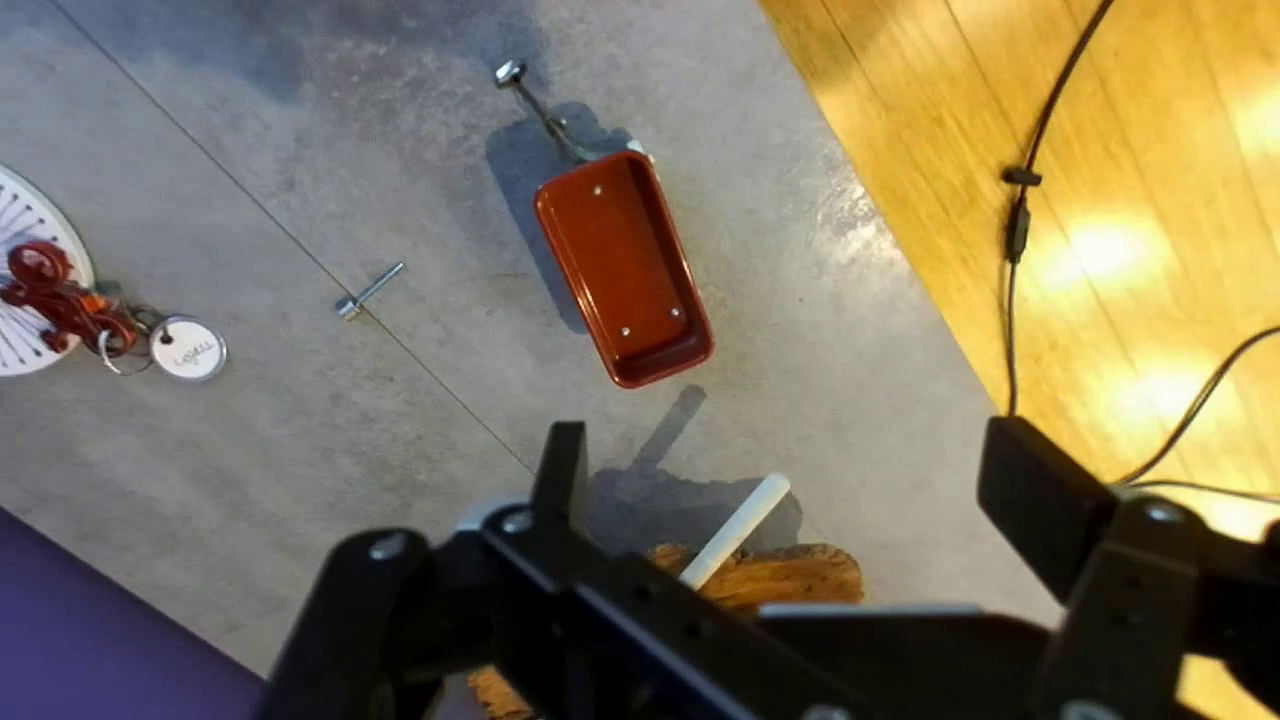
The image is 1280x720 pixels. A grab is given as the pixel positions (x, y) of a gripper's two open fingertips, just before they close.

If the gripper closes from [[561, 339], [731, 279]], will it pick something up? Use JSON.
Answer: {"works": true}

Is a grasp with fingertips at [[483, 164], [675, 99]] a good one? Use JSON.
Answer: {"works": false, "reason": "misses"}

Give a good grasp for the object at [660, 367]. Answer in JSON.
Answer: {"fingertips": [[554, 293], [703, 235]]}

